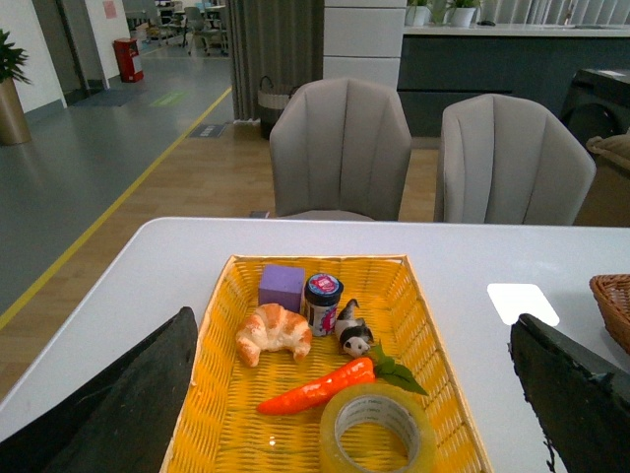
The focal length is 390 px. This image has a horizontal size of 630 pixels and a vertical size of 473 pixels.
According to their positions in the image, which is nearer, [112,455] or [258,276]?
[112,455]

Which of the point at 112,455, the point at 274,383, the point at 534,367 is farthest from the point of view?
the point at 274,383

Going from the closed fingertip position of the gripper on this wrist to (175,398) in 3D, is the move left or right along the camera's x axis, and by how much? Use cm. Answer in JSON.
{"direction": "left", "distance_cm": 4.0}

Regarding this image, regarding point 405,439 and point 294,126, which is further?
point 294,126

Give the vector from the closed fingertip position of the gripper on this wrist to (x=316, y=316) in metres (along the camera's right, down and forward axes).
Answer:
(-0.007, 0.077, 0.414)

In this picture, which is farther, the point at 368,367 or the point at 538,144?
the point at 538,144

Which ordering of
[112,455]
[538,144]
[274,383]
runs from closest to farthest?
[112,455] < [274,383] < [538,144]

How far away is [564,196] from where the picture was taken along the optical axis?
3.293 feet

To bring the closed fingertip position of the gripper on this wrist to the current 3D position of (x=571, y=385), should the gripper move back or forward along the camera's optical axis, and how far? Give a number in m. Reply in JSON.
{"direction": "back", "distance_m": 0.023}

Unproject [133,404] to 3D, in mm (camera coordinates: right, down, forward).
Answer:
(-33, 30, 71)

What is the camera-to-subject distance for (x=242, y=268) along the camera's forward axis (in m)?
0.605

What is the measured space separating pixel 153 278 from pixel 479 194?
823 millimetres

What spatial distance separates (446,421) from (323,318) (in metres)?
0.189

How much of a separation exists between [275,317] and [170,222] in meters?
0.465

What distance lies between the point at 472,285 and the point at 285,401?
1.294 ft

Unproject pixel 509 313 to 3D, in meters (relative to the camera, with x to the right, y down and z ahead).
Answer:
(0.302, 0.111, 0.606)

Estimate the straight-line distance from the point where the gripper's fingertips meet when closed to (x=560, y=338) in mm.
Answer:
48

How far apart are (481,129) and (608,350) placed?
2.121ft

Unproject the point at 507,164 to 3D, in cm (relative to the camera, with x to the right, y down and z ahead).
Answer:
(50.5, -20.4, 102.3)

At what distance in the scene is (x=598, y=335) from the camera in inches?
22.30

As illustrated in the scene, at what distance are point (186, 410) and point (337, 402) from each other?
150mm

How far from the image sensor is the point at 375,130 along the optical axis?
1109 millimetres

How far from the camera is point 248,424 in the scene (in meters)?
0.429

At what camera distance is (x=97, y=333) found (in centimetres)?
56.6

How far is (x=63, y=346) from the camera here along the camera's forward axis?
0.546m

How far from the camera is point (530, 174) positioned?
1.025m

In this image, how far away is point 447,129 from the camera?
100.7 centimetres
